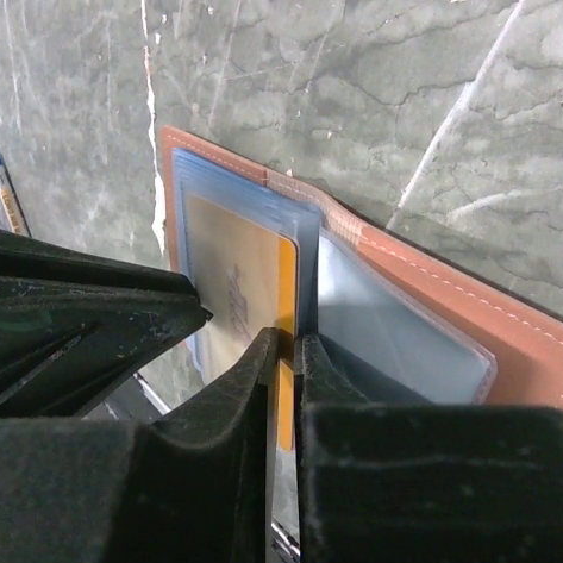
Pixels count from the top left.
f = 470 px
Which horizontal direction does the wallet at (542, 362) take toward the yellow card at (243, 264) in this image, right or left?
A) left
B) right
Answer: A) left
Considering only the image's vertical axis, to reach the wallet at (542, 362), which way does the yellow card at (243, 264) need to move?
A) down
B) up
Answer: A) down
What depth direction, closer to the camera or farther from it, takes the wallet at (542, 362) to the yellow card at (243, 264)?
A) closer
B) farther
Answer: B) farther
